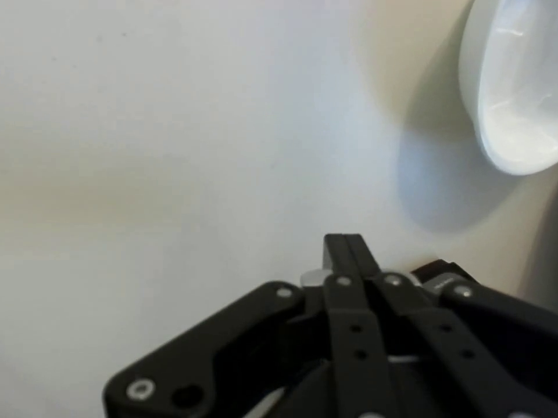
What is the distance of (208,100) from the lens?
0.158 m

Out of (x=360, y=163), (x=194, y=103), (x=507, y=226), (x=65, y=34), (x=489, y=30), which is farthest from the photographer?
(x=507, y=226)

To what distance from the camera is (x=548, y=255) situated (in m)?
0.385

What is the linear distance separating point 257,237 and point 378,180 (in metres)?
0.073

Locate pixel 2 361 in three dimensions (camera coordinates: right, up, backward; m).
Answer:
(-0.108, -0.060, -0.164)

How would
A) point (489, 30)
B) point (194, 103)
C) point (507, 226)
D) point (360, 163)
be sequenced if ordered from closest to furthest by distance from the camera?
1. point (194, 103)
2. point (489, 30)
3. point (360, 163)
4. point (507, 226)

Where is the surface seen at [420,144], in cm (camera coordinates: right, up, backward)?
(7.5, 3.4, -23.0)

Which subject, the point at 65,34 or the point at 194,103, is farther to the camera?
the point at 194,103

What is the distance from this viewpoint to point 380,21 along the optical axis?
7.12 inches

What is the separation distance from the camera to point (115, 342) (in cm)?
18.8

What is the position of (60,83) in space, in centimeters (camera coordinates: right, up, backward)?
(-6.8, 3.9, -13.1)

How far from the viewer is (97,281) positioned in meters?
0.169

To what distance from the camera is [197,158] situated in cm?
16.7

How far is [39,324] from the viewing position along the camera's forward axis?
6.49 inches

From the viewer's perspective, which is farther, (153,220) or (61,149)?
(153,220)

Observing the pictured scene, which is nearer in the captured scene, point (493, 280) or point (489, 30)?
point (489, 30)

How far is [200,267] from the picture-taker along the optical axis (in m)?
0.193

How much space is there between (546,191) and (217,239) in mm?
268

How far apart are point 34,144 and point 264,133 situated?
8.4 cm

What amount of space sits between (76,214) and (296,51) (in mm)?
103

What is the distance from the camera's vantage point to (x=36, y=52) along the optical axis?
0.408 ft

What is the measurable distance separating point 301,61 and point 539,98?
0.150 meters

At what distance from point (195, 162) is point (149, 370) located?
0.094 metres
